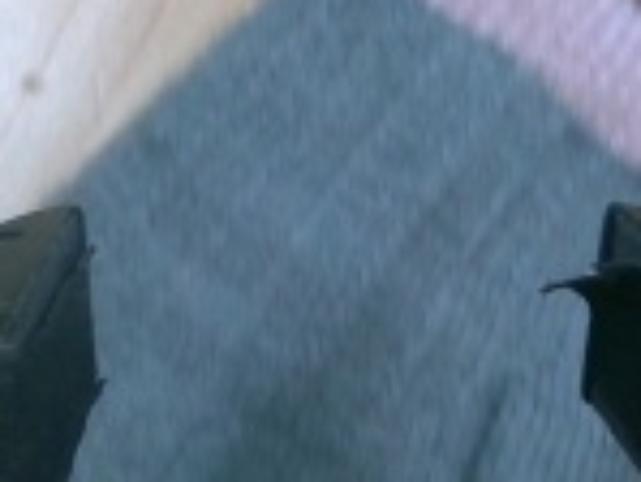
Operator: what is distance of the spot at pixel (200,144) to the camera
1) 23.4 cm 2) 16.5 cm
Robot: 2) 16.5 cm
Operator: If I drew a straight line from the spot at pixel (260,402) to the spot at pixel (561,475), how long would it be?
1) 4.9 cm 2) 3.1 cm 3) 1.9 cm
Robot: 1) 4.9 cm
Operator: Find the depth of the spot at pixel (514,432).
1) 7.5 cm 2) 15.0 cm 3) 10.6 cm
Robot: 2) 15.0 cm
Operator: Say the depth of the spot at pixel (402,410).
1) 95.2 cm 2) 51.5 cm 3) 27.9 cm 4) 15.1 cm
Robot: 4) 15.1 cm
Operator: Say how far the spot at pixel (200,144) is from the spot at pixel (514,432).
1) 3.6 cm 2) 10.2 cm 3) 7.2 cm 4) 5.1 cm
Robot: 3) 7.2 cm
Operator: Of the spot at pixel (27,118) and the spot at pixel (561,475), which has the smaller depth?
1) the spot at pixel (27,118) 2) the spot at pixel (561,475)
Robot: 2) the spot at pixel (561,475)
Operator: Could you estimate how far the spot at pixel (10,471) is from the camera?
1) 0.9 cm 2) 3.7 cm 3) 1.8 cm 4) 7.6 cm
Robot: 4) 7.6 cm
Operator: Using depth, how far is the spot at pixel (27,118) from the spot at pixel (402,410)?
1) 17.2 cm 2) 67.9 cm 3) 8.7 cm 4) 34.2 cm
Robot: 3) 8.7 cm
